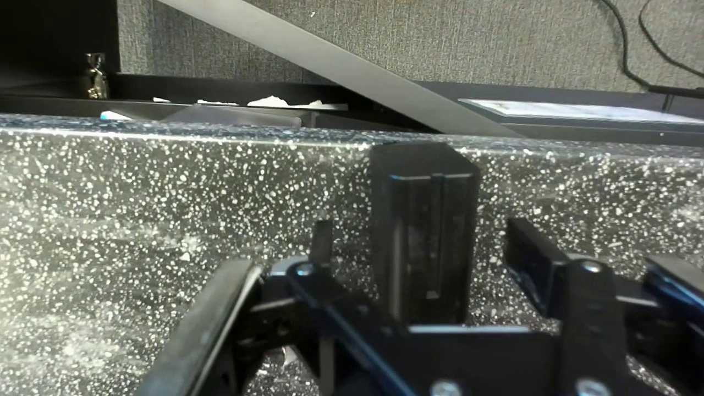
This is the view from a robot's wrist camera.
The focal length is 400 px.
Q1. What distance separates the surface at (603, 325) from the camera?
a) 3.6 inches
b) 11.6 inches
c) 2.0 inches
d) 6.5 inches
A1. a

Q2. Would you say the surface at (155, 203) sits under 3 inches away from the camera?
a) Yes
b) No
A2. b

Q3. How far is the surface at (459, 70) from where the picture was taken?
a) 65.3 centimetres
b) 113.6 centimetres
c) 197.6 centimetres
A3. b

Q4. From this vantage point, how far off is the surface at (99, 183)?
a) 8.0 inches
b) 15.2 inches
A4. a

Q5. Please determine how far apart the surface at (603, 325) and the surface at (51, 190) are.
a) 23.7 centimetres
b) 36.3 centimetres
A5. a

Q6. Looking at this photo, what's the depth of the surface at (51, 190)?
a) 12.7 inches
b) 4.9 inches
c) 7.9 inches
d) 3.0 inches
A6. c

